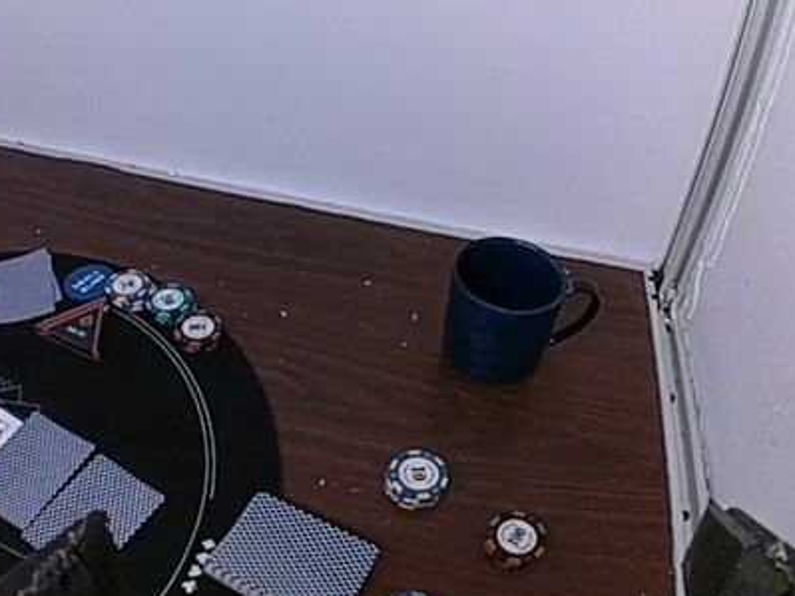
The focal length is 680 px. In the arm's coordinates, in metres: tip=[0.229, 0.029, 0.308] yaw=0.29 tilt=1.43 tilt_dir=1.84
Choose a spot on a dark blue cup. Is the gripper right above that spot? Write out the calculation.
Dark blue cup: at (513, 325)
Where the gripper would land: below the picture
Offset right in the picture ≈ 0.101 m
Offset up in the picture ≈ 0.308 m
Picture right, in the arm's axes = (cos(yaw), sin(yaw)) = (cos(0.29), sin(0.29)) = (0.958, 0.286)
Picture up, in the arm's axes = (-sin(yaw), cos(yaw)) = (-0.286, 0.958)
Move = offset right · picture right + offset up · picture up = 0.101 · (0.958, 0.286) + 0.308 · (-0.286, 0.958) = (0.009, 0.324) m
Target = tip + move = (0.229, 0.029) + (0.009, 0.324) = (0.238, 0.353) m
Distance to move = √(0.009² + 0.324²) = 0.324 m
Lined up (within 0.02 m)? 0.324 ≥ 0.02, so no
